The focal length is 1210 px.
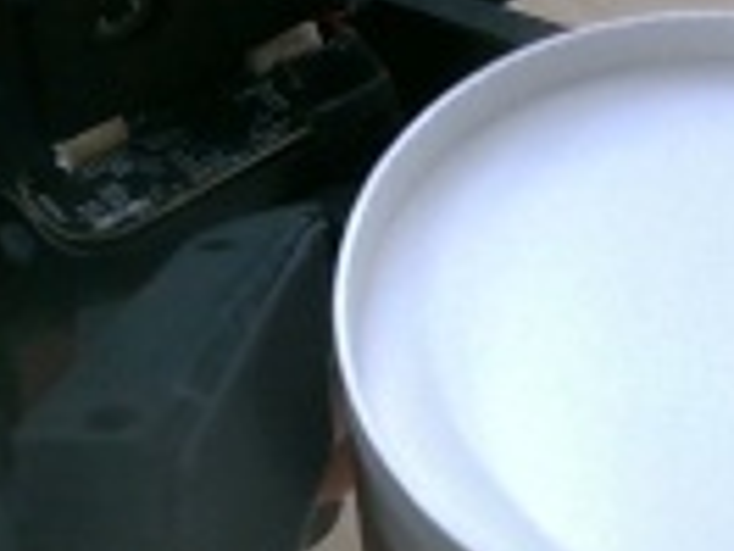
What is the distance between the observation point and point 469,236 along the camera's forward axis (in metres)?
0.076

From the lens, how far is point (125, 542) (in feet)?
0.222

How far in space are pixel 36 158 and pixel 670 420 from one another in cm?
10.6

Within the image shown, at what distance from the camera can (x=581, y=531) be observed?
0.210ft

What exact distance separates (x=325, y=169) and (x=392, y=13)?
27 millimetres

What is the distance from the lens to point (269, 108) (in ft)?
0.517

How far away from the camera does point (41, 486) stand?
69 millimetres

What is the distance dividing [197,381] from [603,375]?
2.3 cm

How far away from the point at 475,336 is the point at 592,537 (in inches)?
0.57

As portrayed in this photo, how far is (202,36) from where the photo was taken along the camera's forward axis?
0.150m

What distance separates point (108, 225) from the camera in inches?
5.80

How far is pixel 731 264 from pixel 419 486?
2.4 centimetres

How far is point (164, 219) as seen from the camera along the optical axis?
148 millimetres

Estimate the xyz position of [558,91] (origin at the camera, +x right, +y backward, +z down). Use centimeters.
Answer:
(1.3, -8.2, -1.3)

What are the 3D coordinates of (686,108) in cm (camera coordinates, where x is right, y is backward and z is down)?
(2.2, -7.9, -1.1)

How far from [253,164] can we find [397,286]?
80 mm

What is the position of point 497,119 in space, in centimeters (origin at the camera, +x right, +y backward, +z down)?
(0.9, -8.2, -1.1)

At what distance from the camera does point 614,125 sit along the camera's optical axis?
0.261ft
